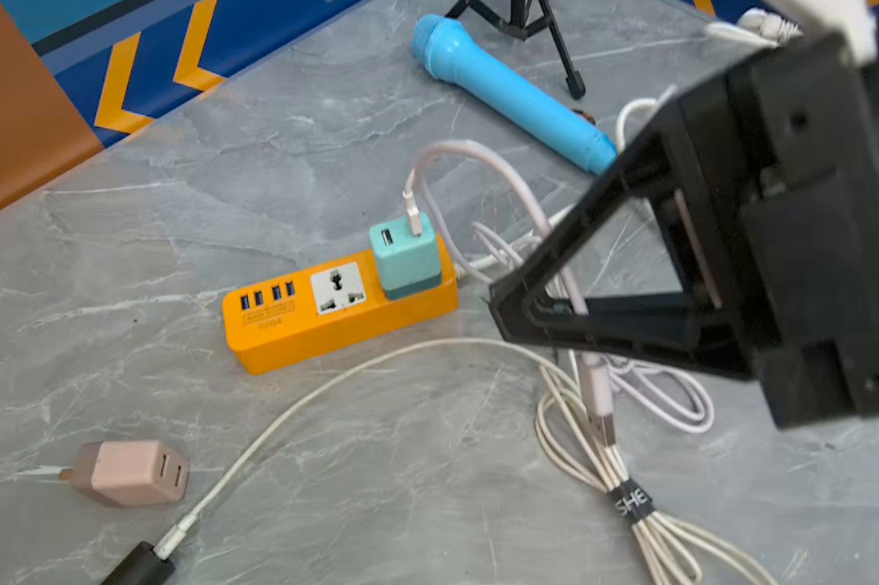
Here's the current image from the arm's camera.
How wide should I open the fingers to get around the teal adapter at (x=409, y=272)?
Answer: About 40 mm.
